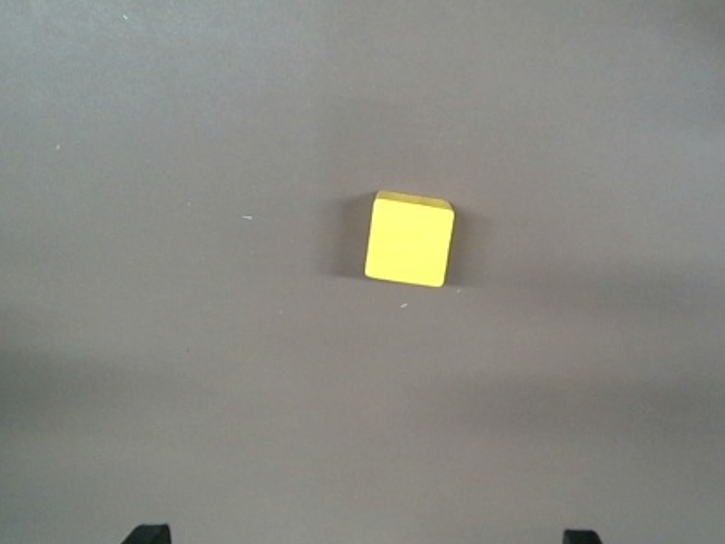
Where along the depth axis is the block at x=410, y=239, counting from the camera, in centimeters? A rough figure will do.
It's roughly 41 cm from the lens.
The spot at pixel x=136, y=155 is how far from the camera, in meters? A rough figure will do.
Approximately 0.46 m.
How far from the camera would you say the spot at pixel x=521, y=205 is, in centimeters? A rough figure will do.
Around 45 cm.
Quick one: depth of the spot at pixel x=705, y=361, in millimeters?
460 mm from the camera.
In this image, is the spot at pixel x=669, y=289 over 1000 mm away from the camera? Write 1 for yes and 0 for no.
0
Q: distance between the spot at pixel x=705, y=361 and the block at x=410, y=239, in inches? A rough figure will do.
Straight line: 9 in.
